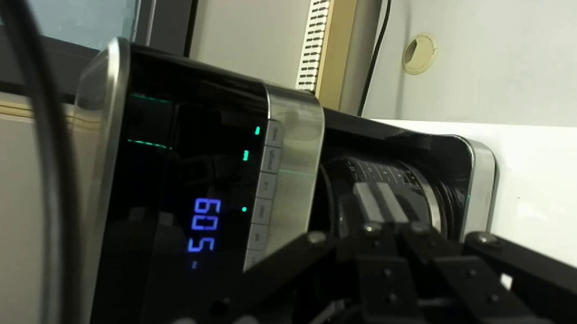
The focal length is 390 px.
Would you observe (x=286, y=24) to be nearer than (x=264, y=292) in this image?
No

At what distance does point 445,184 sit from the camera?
0.376m

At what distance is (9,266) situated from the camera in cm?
45.7

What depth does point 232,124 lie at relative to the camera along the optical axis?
0.231 m

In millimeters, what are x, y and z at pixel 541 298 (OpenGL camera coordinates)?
(69, -37, -104)

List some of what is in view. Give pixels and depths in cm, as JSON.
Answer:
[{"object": "clock", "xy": [205, 224], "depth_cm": 22.6}]

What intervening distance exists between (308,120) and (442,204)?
17.9 centimetres

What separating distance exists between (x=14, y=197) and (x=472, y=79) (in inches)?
24.04

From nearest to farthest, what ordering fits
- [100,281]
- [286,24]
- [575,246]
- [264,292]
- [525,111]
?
1. [264,292]
2. [100,281]
3. [575,246]
4. [525,111]
5. [286,24]

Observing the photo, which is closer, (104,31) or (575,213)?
(575,213)

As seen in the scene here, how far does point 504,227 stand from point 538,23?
304mm

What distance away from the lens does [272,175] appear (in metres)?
0.244

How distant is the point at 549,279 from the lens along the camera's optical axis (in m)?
0.102

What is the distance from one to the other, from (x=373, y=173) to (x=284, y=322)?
9.58 inches

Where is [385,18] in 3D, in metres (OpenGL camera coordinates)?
(0.179, 0.264, -0.724)

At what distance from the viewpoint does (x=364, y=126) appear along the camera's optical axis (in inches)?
14.15

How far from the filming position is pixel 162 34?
599 millimetres

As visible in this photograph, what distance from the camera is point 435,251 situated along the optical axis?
4.54 inches
